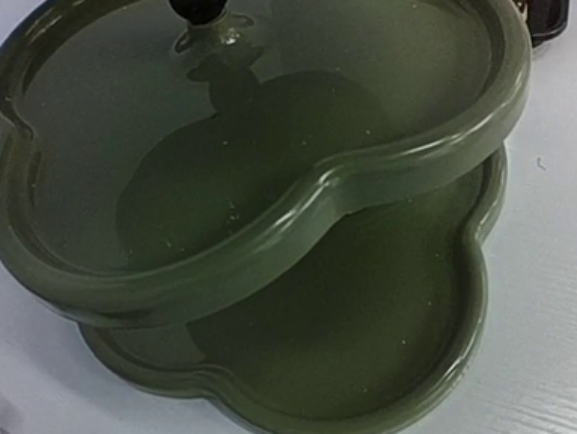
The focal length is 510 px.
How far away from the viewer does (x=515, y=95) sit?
5.98 inches

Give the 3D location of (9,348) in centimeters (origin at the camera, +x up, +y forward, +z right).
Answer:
(-9.0, 31.0, -19.2)

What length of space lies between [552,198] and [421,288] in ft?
0.33

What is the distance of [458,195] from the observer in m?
0.29

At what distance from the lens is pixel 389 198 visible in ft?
0.49

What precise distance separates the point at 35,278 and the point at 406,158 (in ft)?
0.38

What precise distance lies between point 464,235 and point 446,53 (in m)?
0.12

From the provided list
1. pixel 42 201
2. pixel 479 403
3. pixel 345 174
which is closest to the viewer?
pixel 345 174

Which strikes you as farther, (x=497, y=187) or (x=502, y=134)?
(x=497, y=187)

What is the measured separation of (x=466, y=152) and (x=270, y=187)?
0.06m

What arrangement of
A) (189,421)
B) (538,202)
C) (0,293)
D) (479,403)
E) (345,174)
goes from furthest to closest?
(0,293) → (538,202) → (189,421) → (479,403) → (345,174)

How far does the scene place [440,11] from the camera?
191mm

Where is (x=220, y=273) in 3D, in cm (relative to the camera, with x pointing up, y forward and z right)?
(-1.5, 13.6, -1.8)

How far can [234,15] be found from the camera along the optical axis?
0.666ft

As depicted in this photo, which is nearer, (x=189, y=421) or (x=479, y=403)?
(x=479, y=403)

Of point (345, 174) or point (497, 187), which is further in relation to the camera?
point (497, 187)

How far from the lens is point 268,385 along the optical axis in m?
0.25

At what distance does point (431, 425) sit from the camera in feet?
0.75

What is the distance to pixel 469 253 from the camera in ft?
0.84

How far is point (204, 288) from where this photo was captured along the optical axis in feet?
0.45

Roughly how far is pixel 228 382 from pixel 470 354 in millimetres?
123

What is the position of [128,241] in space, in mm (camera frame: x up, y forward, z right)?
(-8, 158, -51)

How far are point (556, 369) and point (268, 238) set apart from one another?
17.9cm
